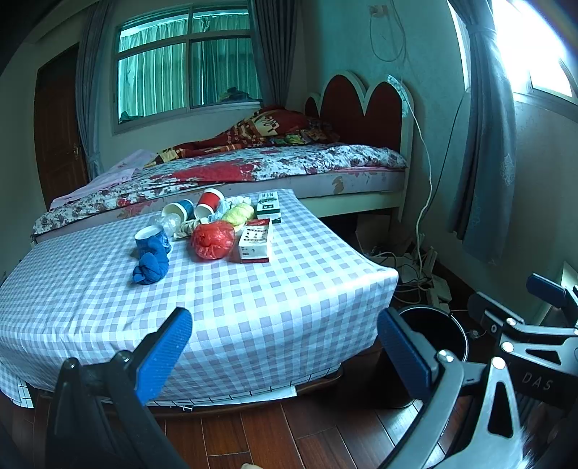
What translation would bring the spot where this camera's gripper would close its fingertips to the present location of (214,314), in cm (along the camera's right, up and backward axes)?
(-9.0, -5.5, -14.4)

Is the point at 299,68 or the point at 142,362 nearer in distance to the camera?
the point at 142,362

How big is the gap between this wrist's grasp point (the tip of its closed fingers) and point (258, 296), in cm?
17.4

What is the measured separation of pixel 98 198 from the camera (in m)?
0.631

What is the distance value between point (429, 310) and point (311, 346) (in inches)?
14.72

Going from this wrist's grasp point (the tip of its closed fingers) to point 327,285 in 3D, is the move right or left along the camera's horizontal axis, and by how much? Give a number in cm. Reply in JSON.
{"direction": "right", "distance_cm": 6.4}

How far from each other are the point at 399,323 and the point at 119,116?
2.585m

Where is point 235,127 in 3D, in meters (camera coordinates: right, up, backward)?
(-0.410, 1.045, -1.722)

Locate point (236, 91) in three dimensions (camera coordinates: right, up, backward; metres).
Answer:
(-0.495, 1.689, -1.944)

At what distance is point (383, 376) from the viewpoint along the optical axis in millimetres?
457

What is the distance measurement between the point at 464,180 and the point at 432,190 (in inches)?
12.68

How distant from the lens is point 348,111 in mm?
1287

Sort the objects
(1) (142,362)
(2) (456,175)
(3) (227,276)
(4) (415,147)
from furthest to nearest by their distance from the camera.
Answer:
(4) (415,147) > (2) (456,175) > (3) (227,276) > (1) (142,362)

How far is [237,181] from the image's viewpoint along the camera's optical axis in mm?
758

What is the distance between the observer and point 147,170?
3.498ft

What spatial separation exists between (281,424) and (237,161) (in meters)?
0.938

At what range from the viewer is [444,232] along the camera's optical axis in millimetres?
860

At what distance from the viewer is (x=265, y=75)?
5.425 feet

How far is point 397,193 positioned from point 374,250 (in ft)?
1.103

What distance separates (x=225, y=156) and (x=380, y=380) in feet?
3.846

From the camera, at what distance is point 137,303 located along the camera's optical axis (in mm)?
290

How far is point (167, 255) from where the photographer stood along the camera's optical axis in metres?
0.414

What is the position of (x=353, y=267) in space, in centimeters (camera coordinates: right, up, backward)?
(11.3, -3.4, -34.0)

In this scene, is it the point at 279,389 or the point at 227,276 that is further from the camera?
the point at 279,389

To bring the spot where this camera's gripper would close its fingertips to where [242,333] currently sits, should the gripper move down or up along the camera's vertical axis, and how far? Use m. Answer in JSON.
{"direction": "down", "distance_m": 0.080}

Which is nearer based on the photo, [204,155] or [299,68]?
[204,155]

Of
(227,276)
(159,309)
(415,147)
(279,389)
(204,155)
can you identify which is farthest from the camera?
(204,155)
